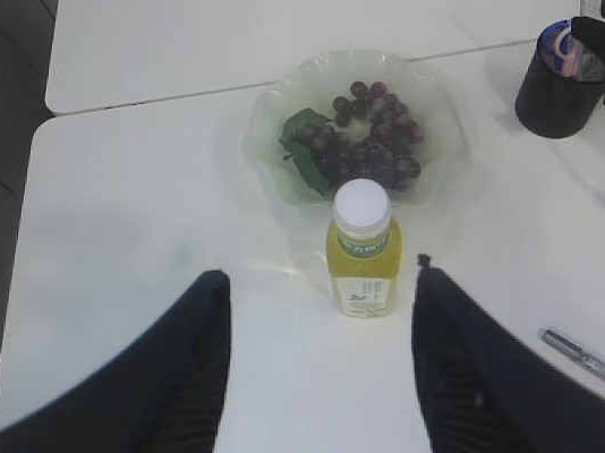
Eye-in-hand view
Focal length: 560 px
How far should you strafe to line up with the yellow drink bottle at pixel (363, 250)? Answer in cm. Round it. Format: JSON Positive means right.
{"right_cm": 3}
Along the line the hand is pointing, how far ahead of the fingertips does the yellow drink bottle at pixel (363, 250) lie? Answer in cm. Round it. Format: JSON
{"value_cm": 26}
